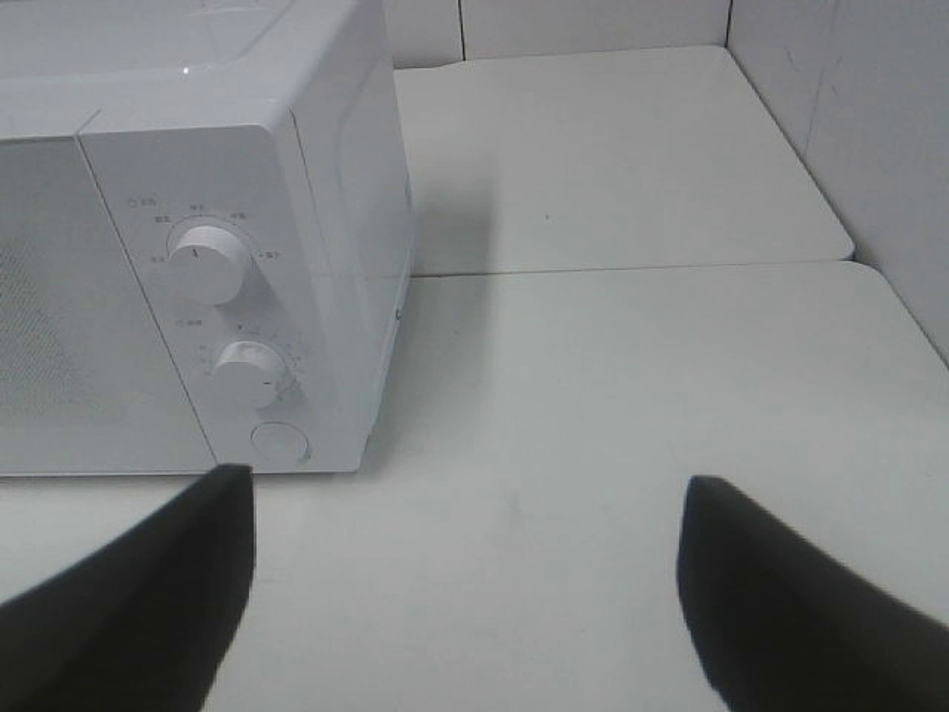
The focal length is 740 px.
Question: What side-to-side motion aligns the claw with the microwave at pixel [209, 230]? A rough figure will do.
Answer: left: 12 cm

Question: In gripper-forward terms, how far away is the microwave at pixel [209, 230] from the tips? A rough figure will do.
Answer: roughly 26 cm

